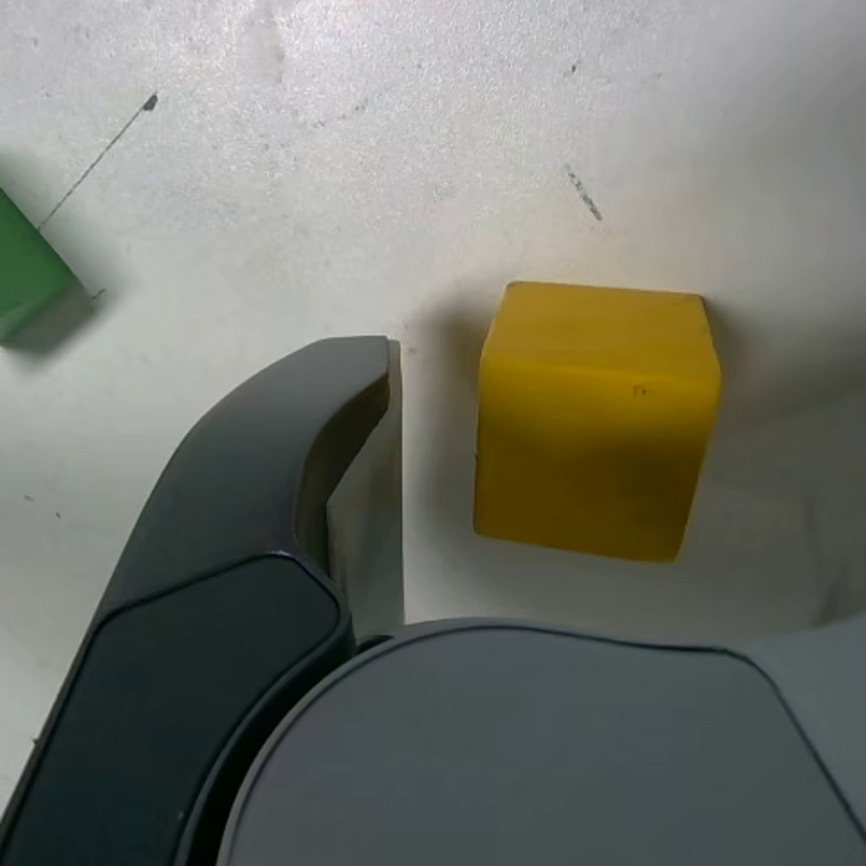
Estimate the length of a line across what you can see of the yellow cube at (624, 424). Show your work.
Actual size ≈ 3.6 cm
Edges: (479, 413), (713, 431)
Size in pixels = √((713 - 479)² + (431 - 413)²) = 235 px
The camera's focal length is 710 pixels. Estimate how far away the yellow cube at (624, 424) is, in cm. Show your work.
Depth = focal length × actual size / size in pixels = 710 × 3.6 / 235 = 10.9 cm
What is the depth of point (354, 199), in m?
0.148
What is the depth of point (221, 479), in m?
0.089
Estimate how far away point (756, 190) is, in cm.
12.7
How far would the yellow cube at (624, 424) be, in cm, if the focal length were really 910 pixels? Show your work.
Depth = focal length × actual size / size in pixels = 910 × 3.6 / 235 = 13.9 cm
